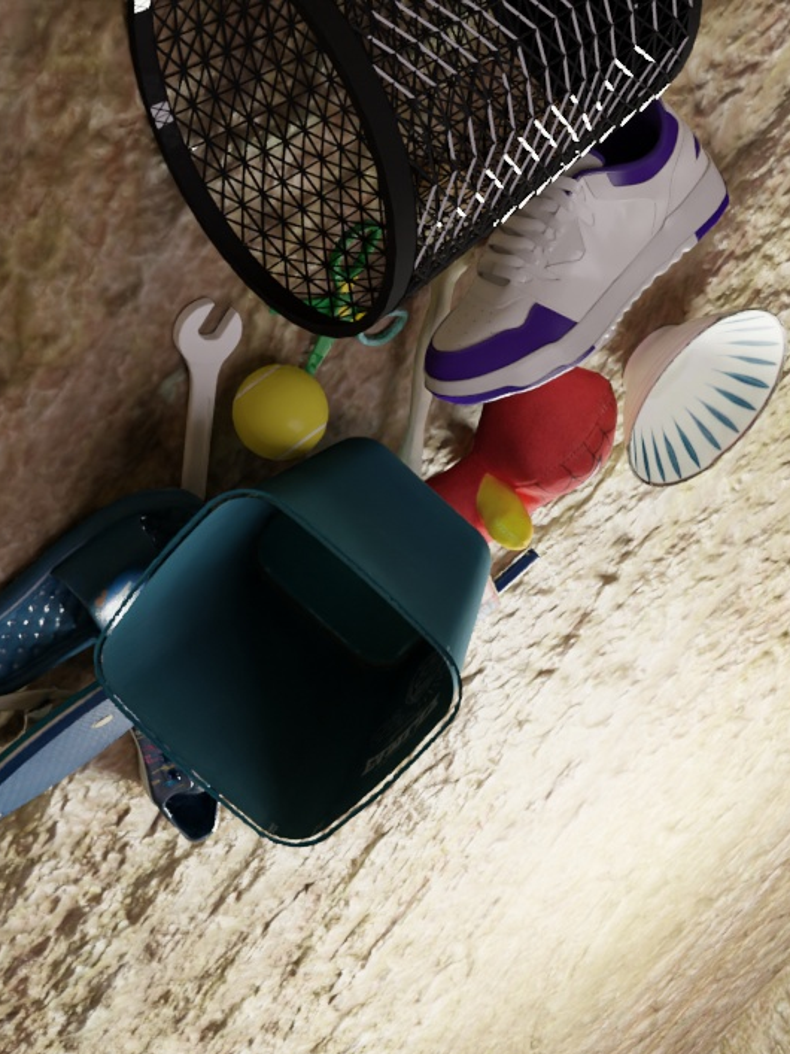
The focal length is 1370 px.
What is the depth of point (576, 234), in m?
0.83
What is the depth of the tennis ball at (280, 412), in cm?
92.9
